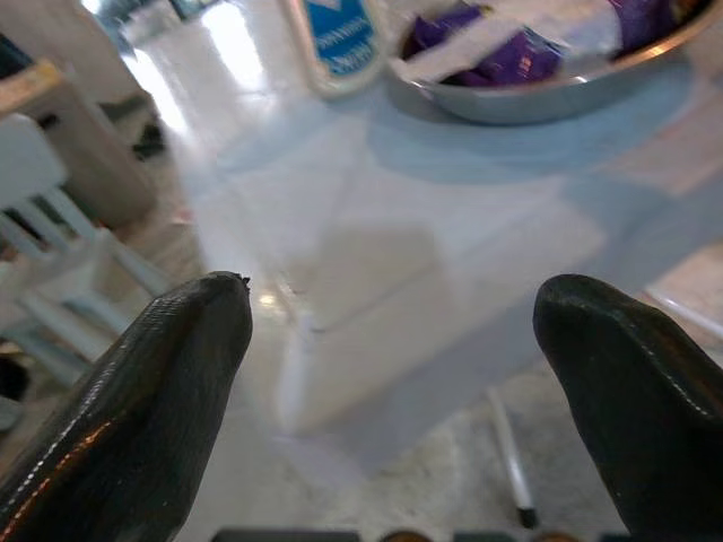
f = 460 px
more remote of the spot at 446,25 and the spot at 452,461: spot at 452,461
estimated depth of the spot at 695,281 (millimeters): 889
3D distance between the spot at 380,76 and the spot at 452,461 (millimeters): 726
camera-to-spot at 642,429 distance (millimeters): 67
the spot at 578,367 observed depth (millimeters): 84
the spot at 380,76 vs the spot at 395,54 nearer: spot at 395,54
